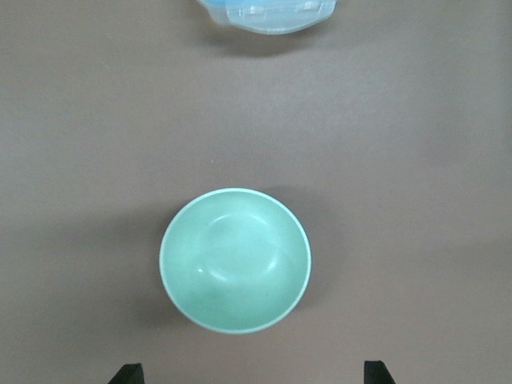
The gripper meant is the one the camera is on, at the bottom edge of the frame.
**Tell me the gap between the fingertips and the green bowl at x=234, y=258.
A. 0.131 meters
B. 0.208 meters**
B

